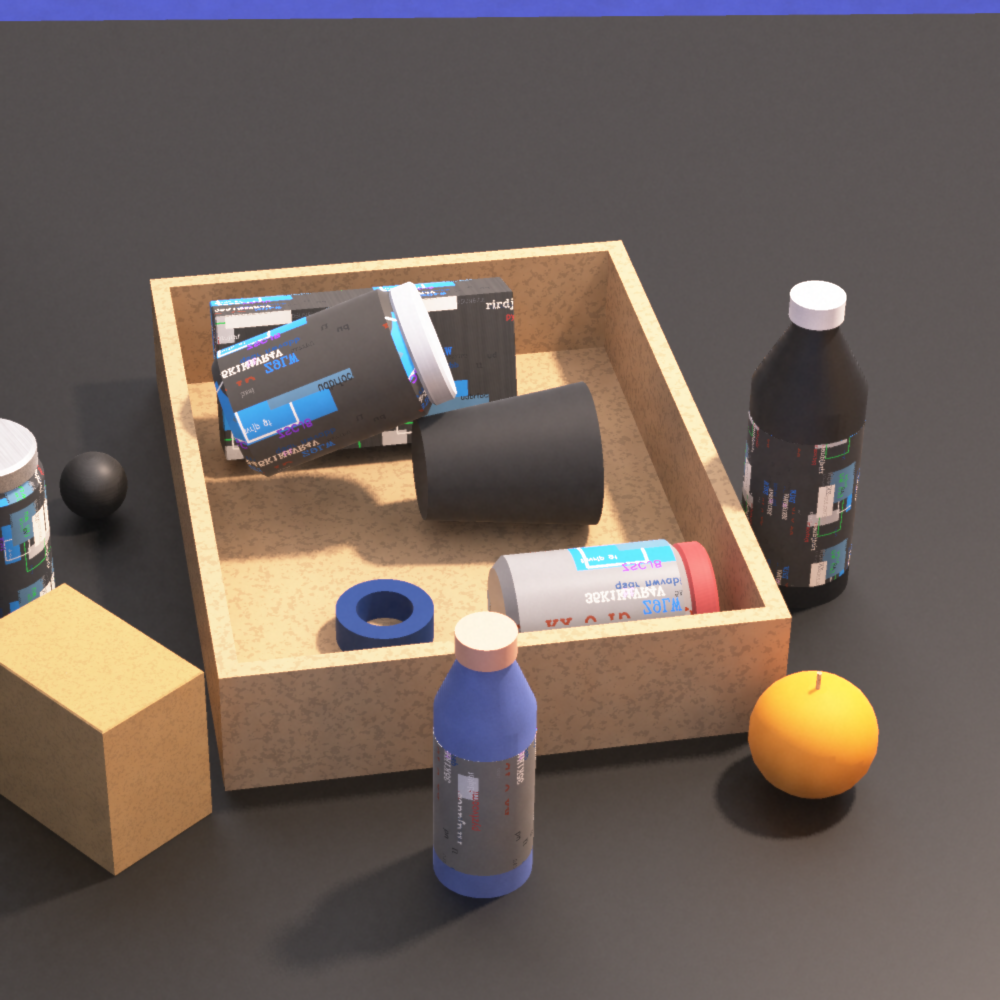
Is the width of the cup above 0.1 m?
Answer: no
Is the width of the bottle at x=484, y=763 above 0.03 m?
Answer: yes
Is the width of the jar at x=332, y=379 above 0.061 m?
Answer: yes
Is the width of the ball above 0.06 m?
Answer: no
the depth at the ball? Use metres.
Answer: 1.62 m
How long is the cup physically? Use metres.
Answer: 0.11 m
Please give distance of the jar at x=332, y=379 from the bottle at x=484, y=763. Use metres.
Answer: 0.31 m
I'd like the real length of the jar at x=332, y=379, please. Use metres.
Answer: 0.13 m
